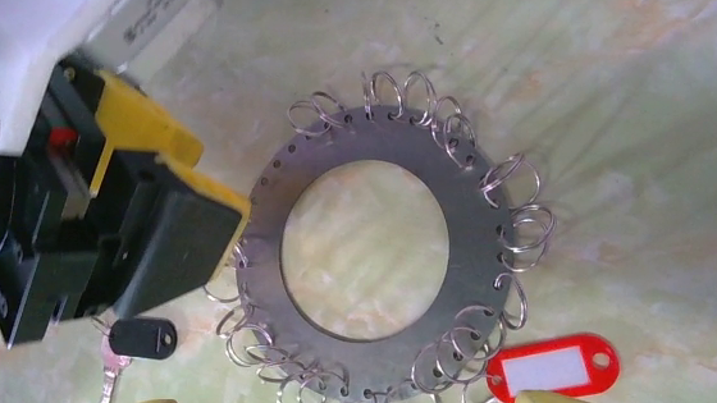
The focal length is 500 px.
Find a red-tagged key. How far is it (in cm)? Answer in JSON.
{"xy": [552, 367], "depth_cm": 19.3}
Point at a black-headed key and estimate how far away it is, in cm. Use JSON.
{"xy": [142, 337], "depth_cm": 28.4}
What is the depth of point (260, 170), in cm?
26.9
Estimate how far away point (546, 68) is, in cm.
21.3
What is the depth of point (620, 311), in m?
0.19
